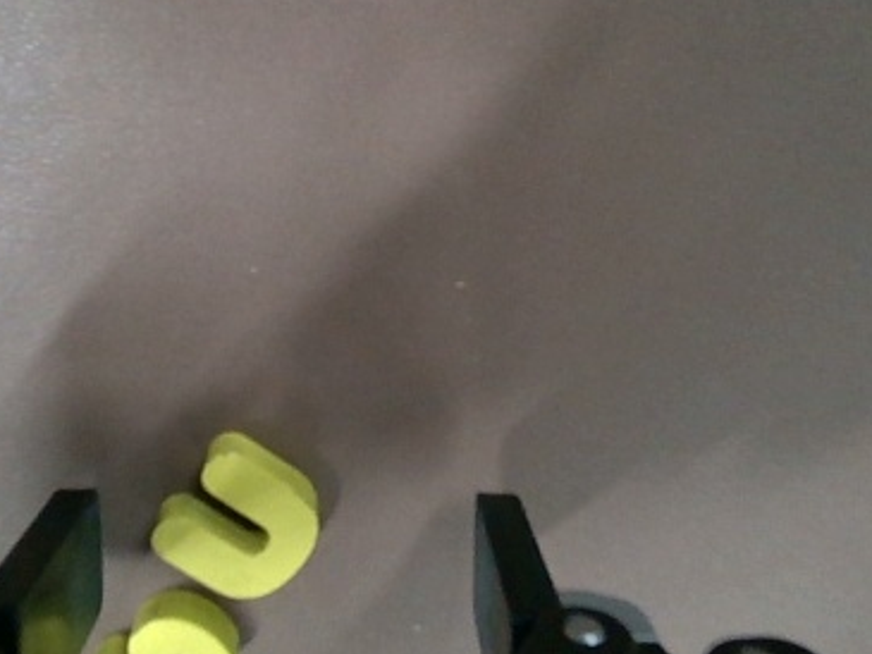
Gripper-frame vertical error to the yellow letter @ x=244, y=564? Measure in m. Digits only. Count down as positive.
0.001
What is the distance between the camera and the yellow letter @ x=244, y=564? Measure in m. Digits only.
0.155
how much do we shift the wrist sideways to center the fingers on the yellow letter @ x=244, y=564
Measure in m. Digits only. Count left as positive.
0.008
